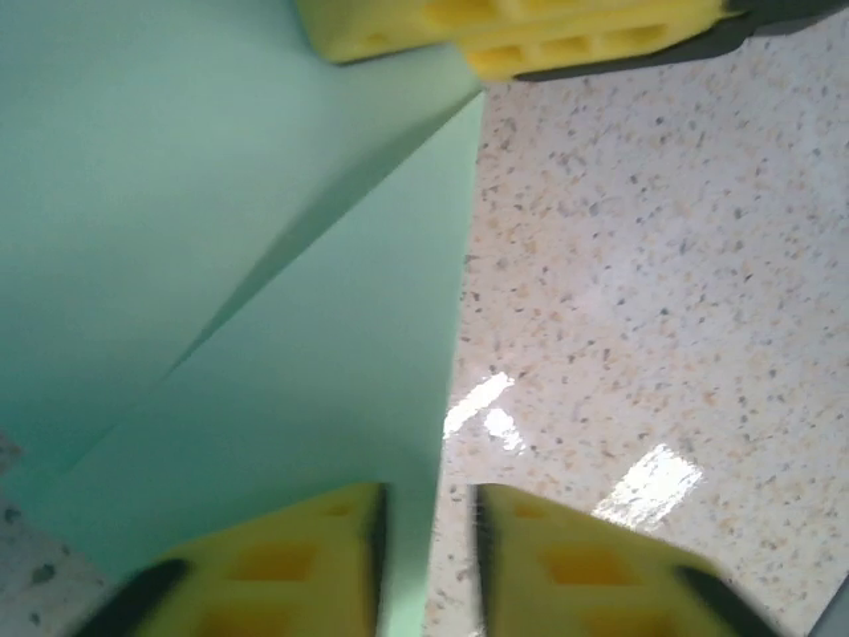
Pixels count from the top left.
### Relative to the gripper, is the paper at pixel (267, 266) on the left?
yep

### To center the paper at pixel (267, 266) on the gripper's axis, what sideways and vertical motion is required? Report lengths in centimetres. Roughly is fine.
left by 3 cm, up by 4 cm

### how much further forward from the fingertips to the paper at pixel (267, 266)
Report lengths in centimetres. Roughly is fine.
2 cm

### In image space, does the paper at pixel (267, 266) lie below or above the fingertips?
above

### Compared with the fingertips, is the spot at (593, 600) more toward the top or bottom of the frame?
bottom

